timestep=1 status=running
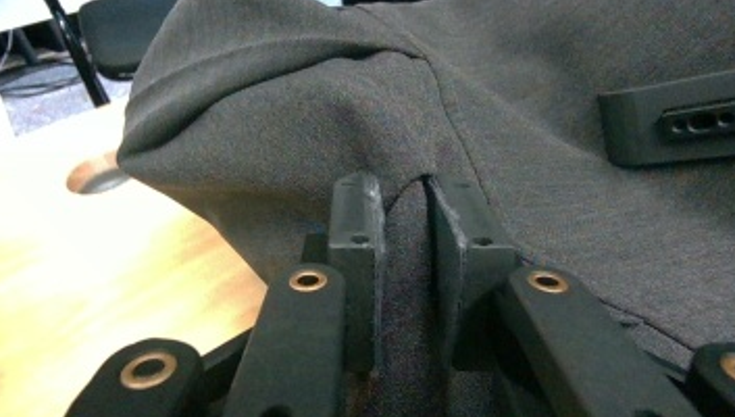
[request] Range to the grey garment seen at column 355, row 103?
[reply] 104 mm
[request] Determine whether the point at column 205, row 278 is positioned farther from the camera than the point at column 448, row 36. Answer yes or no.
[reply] Yes
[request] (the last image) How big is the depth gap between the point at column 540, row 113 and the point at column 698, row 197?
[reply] 26 mm
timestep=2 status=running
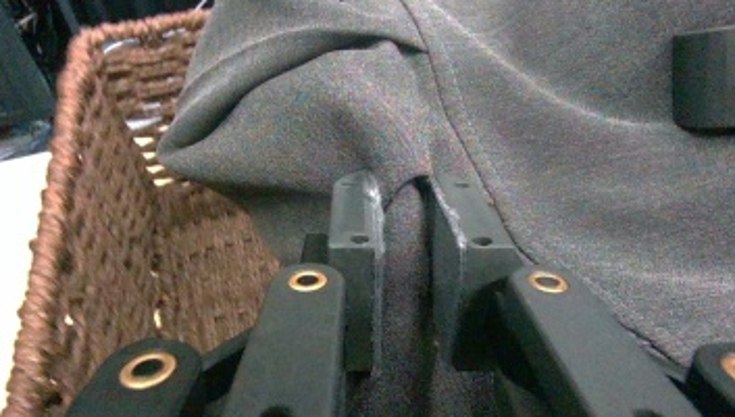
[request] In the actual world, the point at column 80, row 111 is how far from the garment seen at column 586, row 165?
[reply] 189 mm
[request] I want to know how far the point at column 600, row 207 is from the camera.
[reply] 109 mm
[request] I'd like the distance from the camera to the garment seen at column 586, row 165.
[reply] 113 mm
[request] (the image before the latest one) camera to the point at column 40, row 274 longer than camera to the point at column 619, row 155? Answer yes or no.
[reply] Yes
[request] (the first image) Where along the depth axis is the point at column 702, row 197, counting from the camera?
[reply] 119 mm
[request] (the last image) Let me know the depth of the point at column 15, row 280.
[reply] 263 mm
